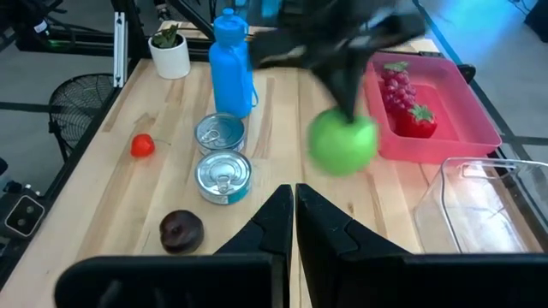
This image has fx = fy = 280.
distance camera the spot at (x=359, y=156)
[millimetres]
298 millimetres

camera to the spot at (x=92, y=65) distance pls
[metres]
2.022 metres

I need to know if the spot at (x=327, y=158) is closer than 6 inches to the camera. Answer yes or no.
no

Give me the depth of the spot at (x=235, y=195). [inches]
16.2 inches

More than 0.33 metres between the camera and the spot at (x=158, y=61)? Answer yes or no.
yes

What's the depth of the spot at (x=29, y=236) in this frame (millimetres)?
368 millimetres

